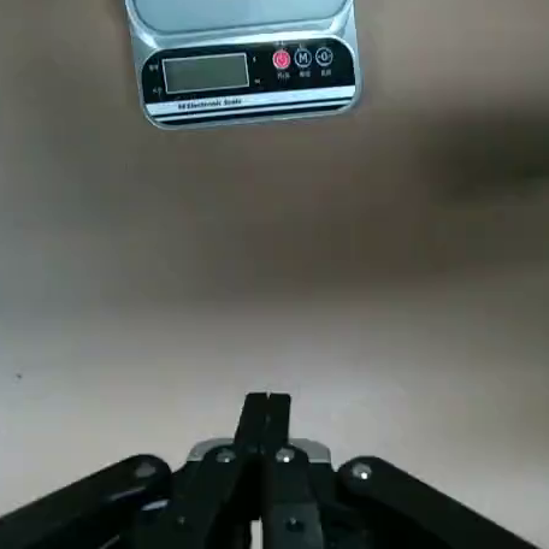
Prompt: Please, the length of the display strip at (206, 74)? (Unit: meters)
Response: Around 0.054 m.

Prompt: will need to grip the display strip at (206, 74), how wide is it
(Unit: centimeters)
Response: Around 2.3 cm.

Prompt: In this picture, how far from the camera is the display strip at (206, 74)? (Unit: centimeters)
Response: Around 30.4 cm.

